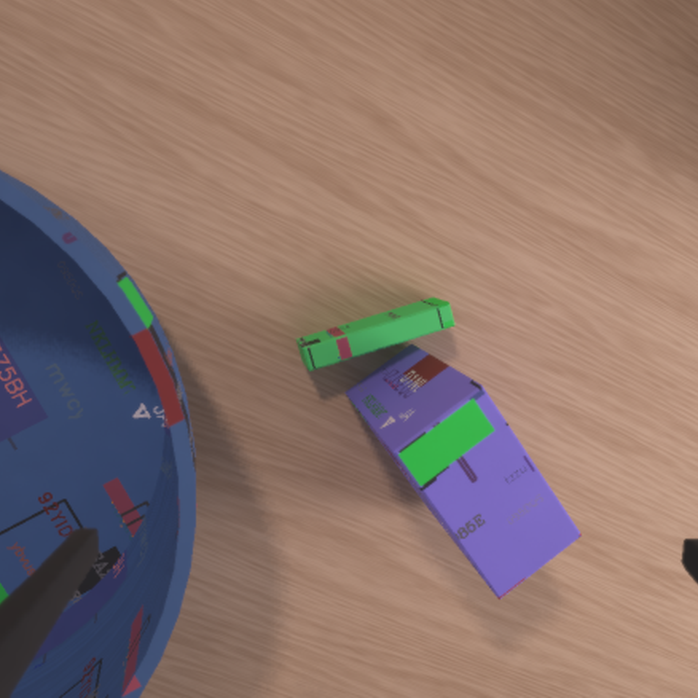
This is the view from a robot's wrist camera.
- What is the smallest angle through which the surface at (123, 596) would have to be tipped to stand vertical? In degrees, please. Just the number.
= 8
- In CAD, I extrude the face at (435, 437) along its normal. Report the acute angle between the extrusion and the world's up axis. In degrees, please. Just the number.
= 0
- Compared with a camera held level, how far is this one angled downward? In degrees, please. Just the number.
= 75
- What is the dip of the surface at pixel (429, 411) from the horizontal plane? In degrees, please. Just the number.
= 90
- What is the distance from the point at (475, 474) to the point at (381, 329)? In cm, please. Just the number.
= 7.3
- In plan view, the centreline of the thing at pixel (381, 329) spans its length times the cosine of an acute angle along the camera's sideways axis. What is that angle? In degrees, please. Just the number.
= 15
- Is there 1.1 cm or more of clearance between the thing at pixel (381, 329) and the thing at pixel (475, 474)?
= No
